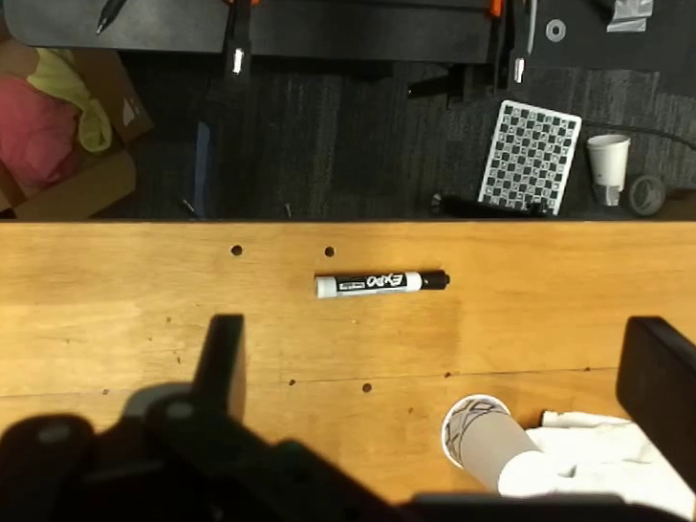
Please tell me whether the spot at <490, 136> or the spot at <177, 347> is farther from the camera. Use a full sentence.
Of the spot at <490, 136> and the spot at <177, 347>, the more remote from the camera is the spot at <490, 136>.
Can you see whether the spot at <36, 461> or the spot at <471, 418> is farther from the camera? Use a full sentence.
In terms of distance to the camera, between the spot at <36, 461> and the spot at <471, 418> the larger belongs to the spot at <471, 418>.
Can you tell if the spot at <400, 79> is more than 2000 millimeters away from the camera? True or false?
False
